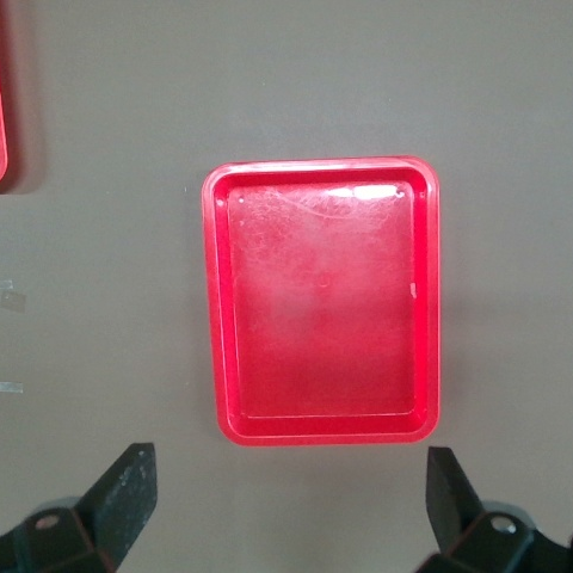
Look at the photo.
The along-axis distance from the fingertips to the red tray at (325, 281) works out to 0.400 metres.
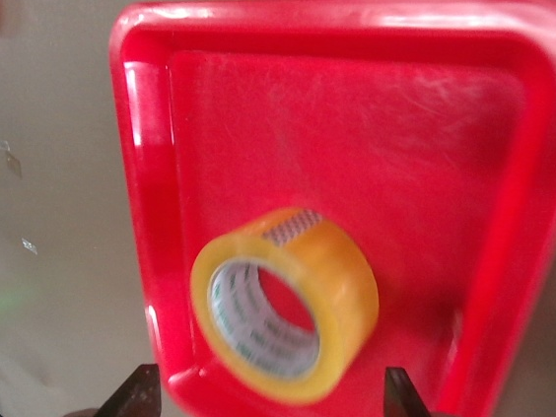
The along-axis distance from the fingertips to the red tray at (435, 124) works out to 0.032 metres.
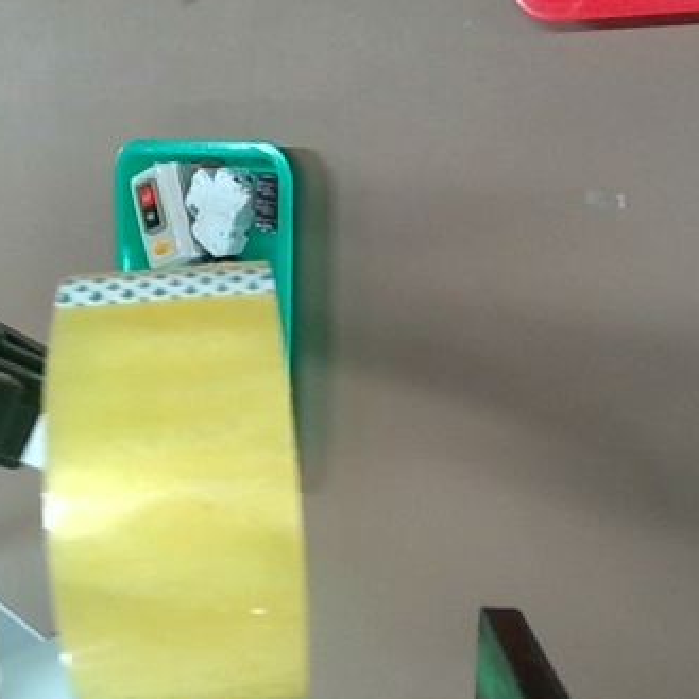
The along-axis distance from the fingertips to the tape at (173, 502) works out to 0.016 metres.
